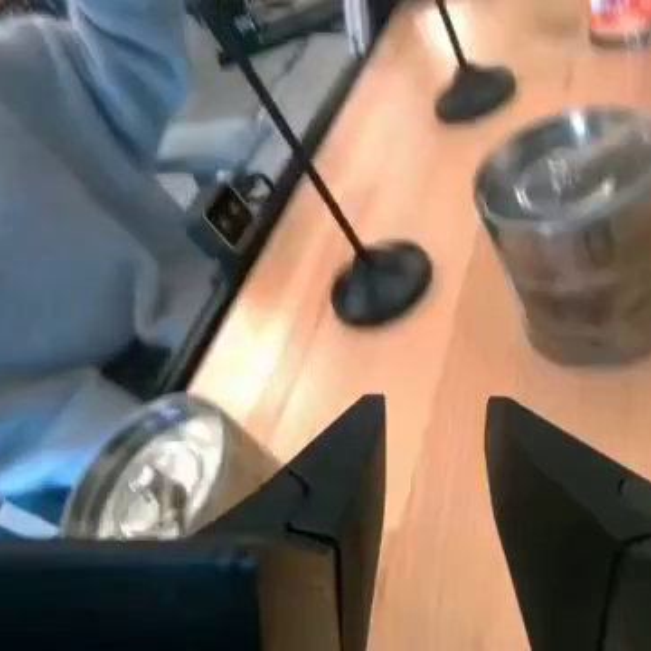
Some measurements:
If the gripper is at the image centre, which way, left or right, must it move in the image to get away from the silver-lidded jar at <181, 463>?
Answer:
right
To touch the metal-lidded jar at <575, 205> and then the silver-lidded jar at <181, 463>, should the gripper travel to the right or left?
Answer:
left
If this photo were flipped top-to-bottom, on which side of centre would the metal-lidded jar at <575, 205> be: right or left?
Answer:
right
